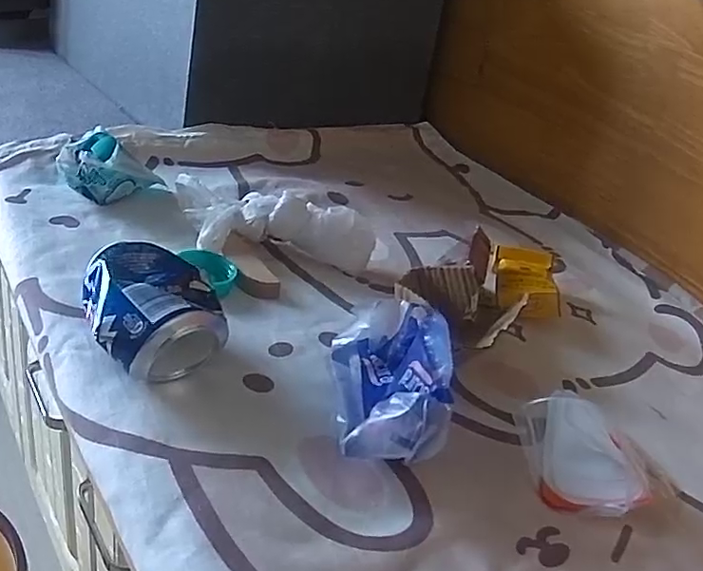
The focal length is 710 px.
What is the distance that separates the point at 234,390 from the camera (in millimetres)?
428

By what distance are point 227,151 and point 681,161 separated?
0.496 metres

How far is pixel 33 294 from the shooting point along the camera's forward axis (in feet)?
1.581

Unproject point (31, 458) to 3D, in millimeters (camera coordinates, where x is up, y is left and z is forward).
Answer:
(-220, 417, 841)

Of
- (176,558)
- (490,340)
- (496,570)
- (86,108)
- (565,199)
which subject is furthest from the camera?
(86,108)

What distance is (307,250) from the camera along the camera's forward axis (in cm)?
59.2

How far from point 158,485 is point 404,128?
2.311 feet

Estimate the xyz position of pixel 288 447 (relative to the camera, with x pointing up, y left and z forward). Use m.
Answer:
(-0.092, 0.035, 0.396)

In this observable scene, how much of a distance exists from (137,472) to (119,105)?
726 mm

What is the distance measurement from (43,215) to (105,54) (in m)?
0.497

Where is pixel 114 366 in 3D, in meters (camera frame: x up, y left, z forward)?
(-0.048, 0.147, 0.421)

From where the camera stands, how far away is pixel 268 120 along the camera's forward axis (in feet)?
2.747

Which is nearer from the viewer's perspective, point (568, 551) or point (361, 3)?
point (568, 551)

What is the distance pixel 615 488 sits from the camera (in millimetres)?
402

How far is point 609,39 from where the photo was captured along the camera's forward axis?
730 millimetres

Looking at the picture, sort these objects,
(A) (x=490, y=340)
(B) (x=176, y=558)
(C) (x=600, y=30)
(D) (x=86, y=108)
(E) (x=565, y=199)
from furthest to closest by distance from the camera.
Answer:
(D) (x=86, y=108) > (E) (x=565, y=199) > (C) (x=600, y=30) > (A) (x=490, y=340) > (B) (x=176, y=558)

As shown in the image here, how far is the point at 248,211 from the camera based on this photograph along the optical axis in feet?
1.907

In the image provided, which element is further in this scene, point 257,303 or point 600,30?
point 600,30

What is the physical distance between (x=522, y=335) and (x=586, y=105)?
1.134ft

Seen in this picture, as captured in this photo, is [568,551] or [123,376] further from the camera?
[123,376]

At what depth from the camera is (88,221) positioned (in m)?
0.588

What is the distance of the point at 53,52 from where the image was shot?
121.3 centimetres

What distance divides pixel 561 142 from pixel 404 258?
11.78 inches
